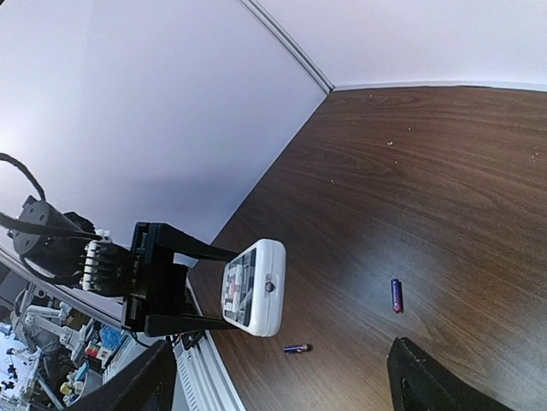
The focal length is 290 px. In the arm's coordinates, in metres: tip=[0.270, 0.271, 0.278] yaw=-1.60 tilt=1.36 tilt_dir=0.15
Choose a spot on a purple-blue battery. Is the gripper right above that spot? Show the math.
Purple-blue battery: pixel (396, 284)
Where the gripper would land: (445, 402)
Gap right in the image ≈ -0.018 m
Gap up in the image ≈ 0.166 m
Image right, in the arm's axes = (cos(yaw), sin(yaw)) = (cos(-1.60), sin(-1.60)) = (-0.029, -1.000)
Image up, in the arm's axes = (-sin(yaw), cos(yaw)) = (1.000, -0.029)
Move = gap right × image right + gap up × image up = -0.018 × (-0.029, -1.000) + 0.166 × (1.000, -0.029) = (0.167, 0.013) m
New position = tip + move = (0.270, 0.271) + (0.167, 0.013) = (0.437, 0.284) m
Distance to move = √(0.167² + 0.013²) = 0.168 m
Lined up (within 0.02 m)? 0.168 ≥ 0.02, so no
